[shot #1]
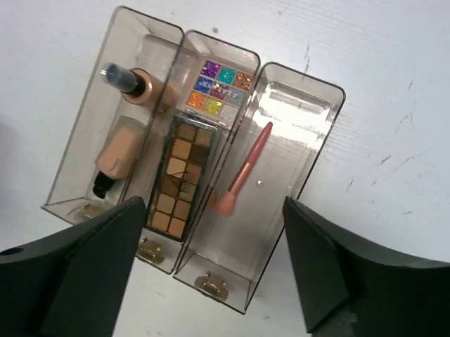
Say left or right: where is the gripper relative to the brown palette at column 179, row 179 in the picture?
right
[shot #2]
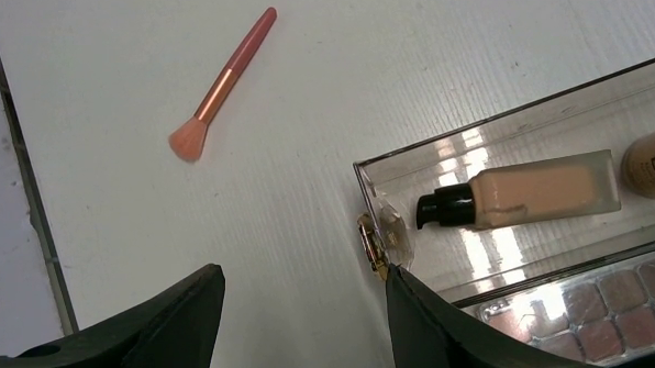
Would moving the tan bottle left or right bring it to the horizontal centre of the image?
left
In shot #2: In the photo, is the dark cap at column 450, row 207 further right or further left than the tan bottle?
left
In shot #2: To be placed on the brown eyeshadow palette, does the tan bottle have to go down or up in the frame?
down
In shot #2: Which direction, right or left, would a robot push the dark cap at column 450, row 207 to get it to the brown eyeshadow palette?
right
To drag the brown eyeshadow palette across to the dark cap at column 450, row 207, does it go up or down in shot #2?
up
